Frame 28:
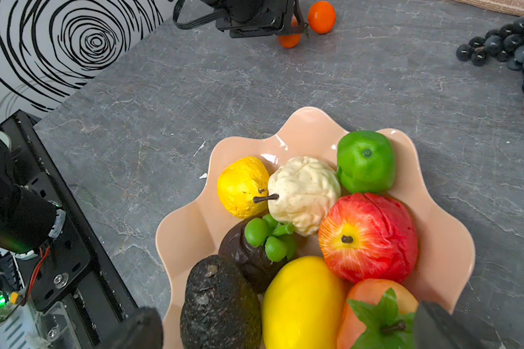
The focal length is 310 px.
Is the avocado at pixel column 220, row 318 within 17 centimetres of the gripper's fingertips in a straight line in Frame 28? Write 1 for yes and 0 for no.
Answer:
1
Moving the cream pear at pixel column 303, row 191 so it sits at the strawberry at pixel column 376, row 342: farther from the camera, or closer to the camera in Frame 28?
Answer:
Closer.
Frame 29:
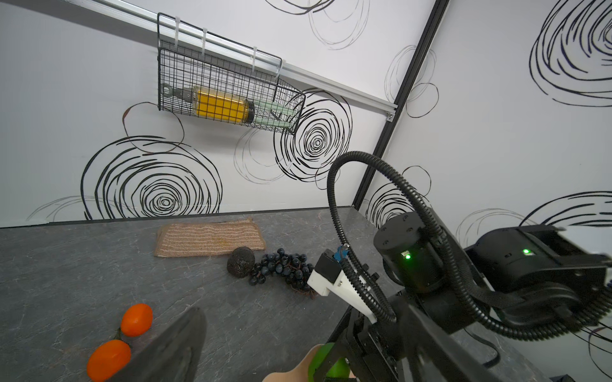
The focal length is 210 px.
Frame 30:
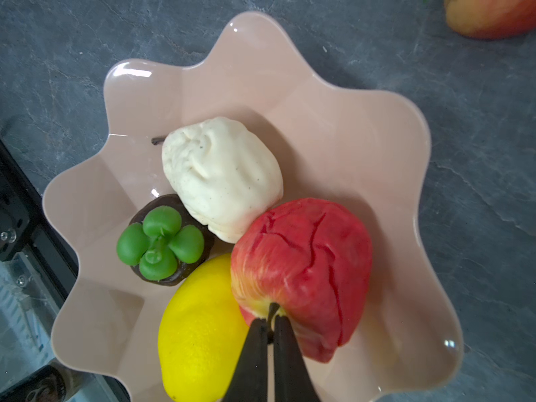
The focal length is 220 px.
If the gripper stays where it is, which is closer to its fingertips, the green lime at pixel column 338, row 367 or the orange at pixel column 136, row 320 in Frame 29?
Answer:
The green lime.
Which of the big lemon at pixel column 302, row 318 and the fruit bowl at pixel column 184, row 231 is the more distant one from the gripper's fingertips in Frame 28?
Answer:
The fruit bowl.
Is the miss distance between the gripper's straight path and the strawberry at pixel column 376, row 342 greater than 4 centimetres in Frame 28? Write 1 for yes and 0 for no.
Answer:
1
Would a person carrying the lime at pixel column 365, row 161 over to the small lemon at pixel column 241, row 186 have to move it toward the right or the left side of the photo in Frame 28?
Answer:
Left.
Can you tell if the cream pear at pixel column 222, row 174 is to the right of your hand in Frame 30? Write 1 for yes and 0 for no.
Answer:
0
